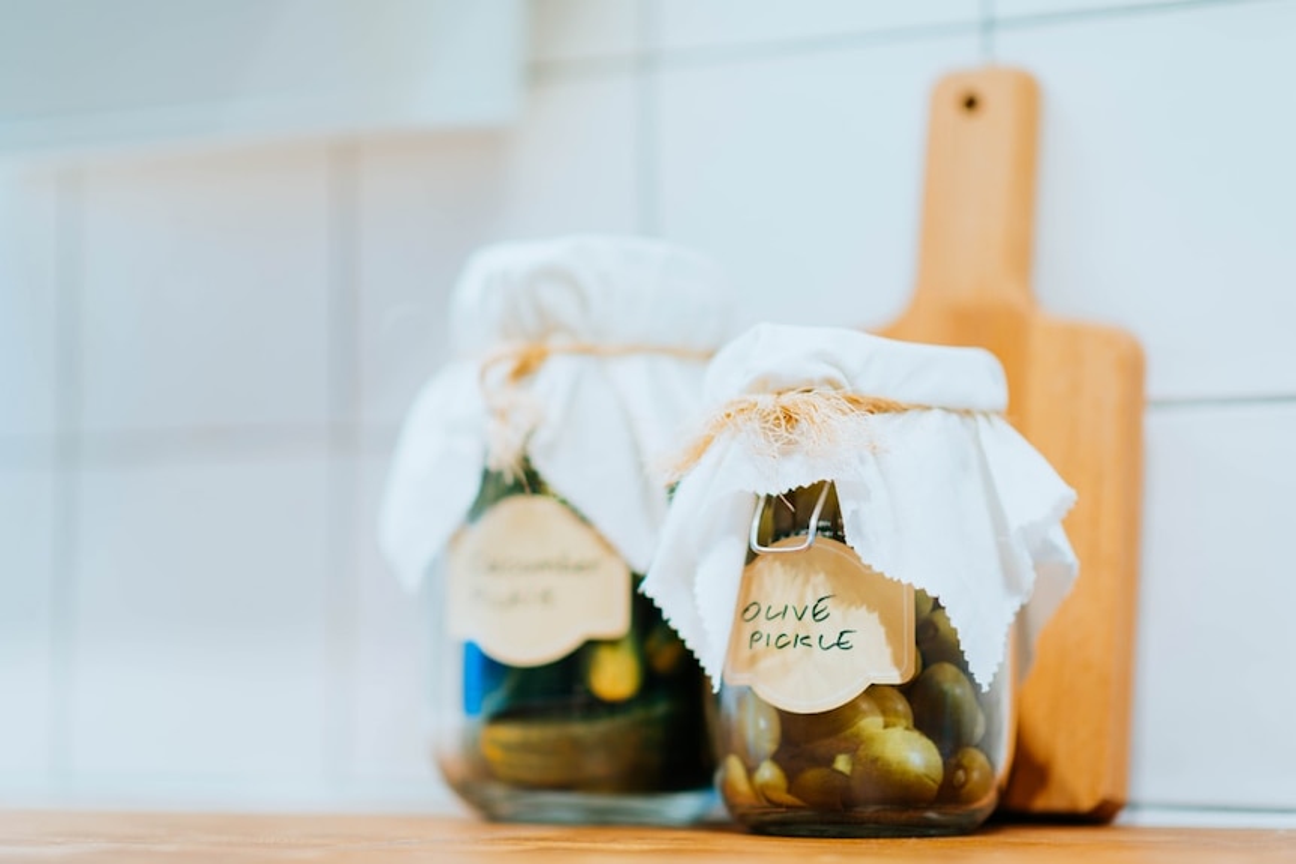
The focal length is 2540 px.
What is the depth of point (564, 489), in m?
0.948
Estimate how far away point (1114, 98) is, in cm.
104.1
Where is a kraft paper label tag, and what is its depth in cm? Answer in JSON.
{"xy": [818, 627], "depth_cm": 87.1}
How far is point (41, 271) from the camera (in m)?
1.254
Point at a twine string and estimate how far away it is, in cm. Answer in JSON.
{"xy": [793, 422], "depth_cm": 86.5}
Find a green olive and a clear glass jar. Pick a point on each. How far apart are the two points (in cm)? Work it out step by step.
Green olive: pixel (829, 735), depth ≈ 87.0 cm
Clear glass jar: pixel (570, 709), depth ≈ 94.9 cm
Offset in the image plane ≈ 9.1 cm
Depth offset = 94.9 - 87.0 = 7.9 cm
Distance = sqrt(offset in the image plane^2 + depth offset^2) = sqrt(9.1^2 + 7.9^2) = 12.1 cm
